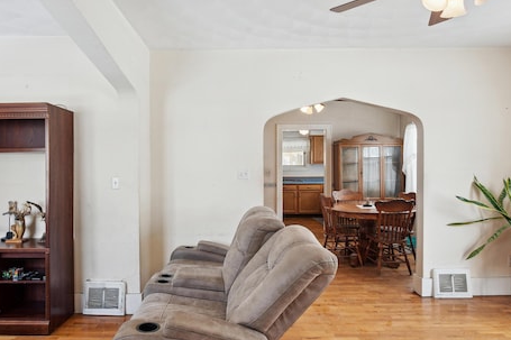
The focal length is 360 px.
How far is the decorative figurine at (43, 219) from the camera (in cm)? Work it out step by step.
Endpoints: (29, 200), (43, 241)
True size: about 40.0 cm
Size in the image = sqrt((43 - 29)^2 + (241 - 200)^2) = 43 px
Depth = focal length * true size / size in the image = 360 * 40.0 / 43 = 334.9 cm
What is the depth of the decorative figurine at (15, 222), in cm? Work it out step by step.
Endpoints: (16, 201), (13, 243)
True size: about 37.8 cm
Size in the image = sqrt((16 - 13)^2 + (243 - 201)^2) = 42 px
Depth = focal length * true size / size in the image = 360 * 37.8 / 42 = 324.0 cm
